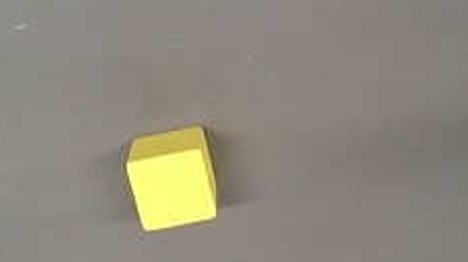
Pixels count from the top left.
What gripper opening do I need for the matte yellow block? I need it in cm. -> 5.2 centimetres
